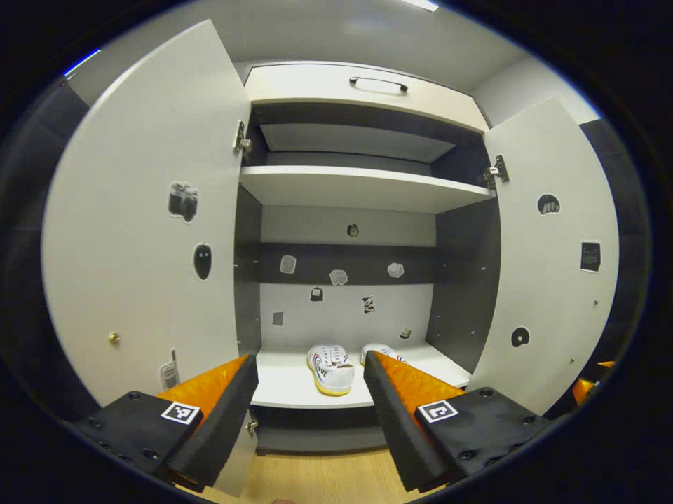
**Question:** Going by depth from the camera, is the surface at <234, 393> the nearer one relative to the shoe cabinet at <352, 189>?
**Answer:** yes

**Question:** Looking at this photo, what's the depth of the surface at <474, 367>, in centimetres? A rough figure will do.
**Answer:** 38

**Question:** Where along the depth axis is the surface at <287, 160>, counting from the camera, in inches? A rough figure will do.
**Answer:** 23

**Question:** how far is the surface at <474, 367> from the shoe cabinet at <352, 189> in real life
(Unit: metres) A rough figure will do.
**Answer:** 0.54

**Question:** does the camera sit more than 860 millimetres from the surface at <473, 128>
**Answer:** no

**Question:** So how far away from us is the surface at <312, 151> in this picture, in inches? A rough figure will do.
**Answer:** 23

